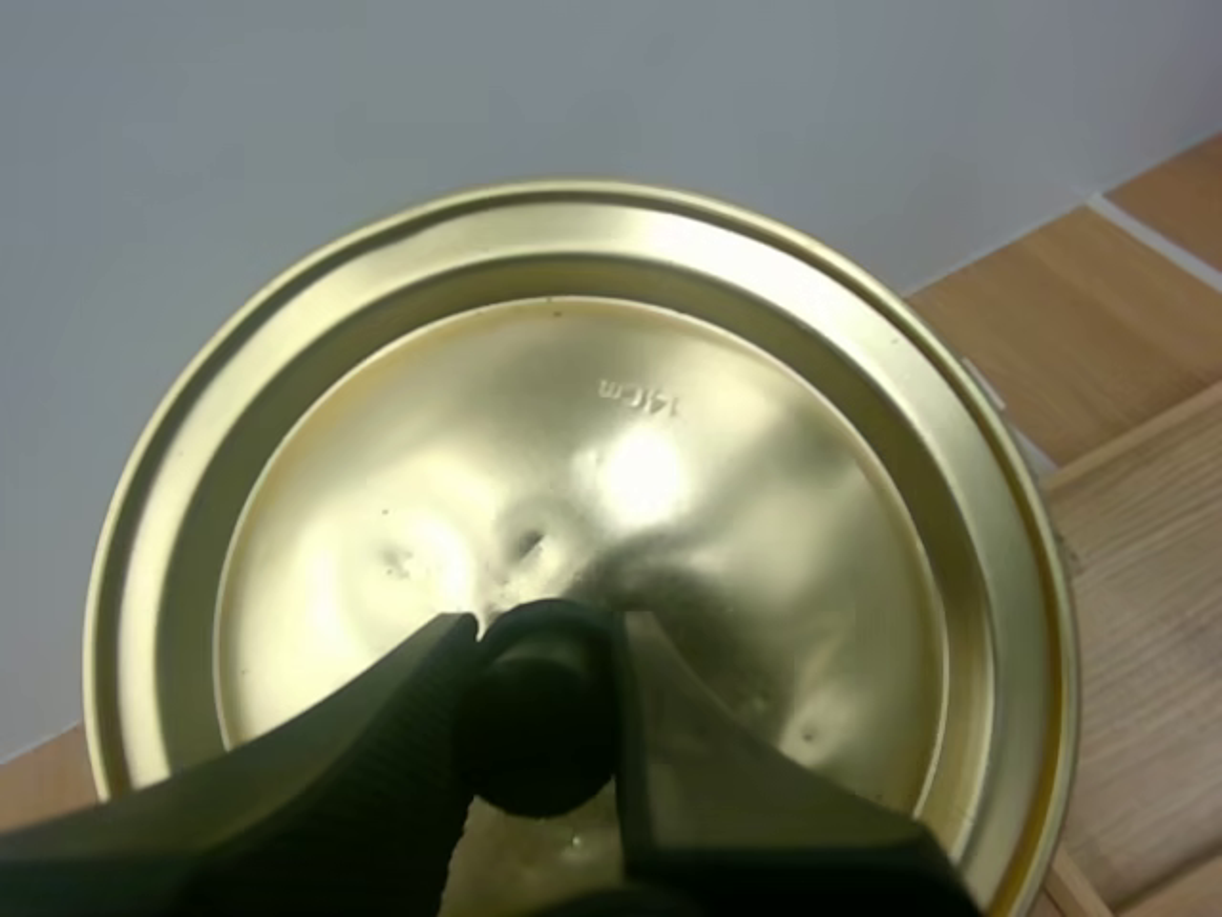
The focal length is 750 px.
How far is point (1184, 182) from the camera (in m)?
0.471
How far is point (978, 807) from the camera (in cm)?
12.4
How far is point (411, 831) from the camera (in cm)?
9.0
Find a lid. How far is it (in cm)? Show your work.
Pixel: (613, 396)
Endpoints: (133, 459), (1062, 580)
Span in the image = sqrt((1062 - 133)^2 + (580 - 459)^2) = 937 px
Actual span: about 16.7 cm
Distance from the camera = focal length * actual span / span in the image = 750 * 16.7 / 937 = 13.4 cm
